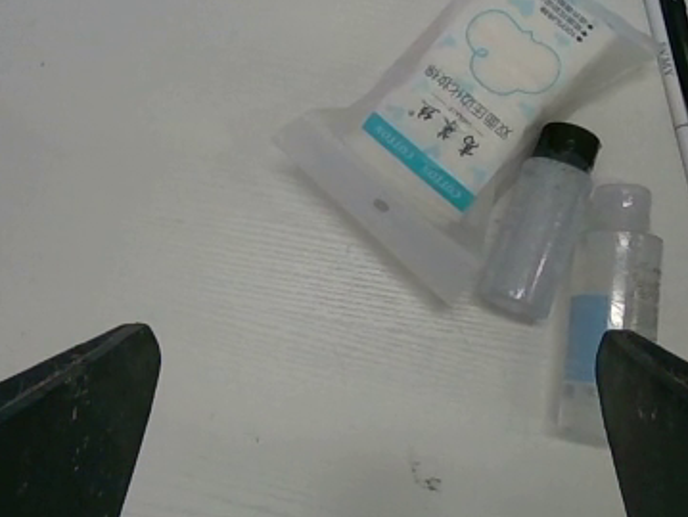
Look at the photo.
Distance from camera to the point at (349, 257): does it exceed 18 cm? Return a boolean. true
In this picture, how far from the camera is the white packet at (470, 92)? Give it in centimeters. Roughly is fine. Roughly 33 cm.
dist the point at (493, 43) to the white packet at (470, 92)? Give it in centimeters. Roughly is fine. Best guess: 3 cm.
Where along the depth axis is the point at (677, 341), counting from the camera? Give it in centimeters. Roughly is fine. Its depth is about 35 cm.
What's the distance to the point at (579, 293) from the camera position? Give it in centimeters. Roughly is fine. Maybe 33 cm.
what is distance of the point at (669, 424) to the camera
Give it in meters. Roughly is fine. Somewhere near 0.11 m.
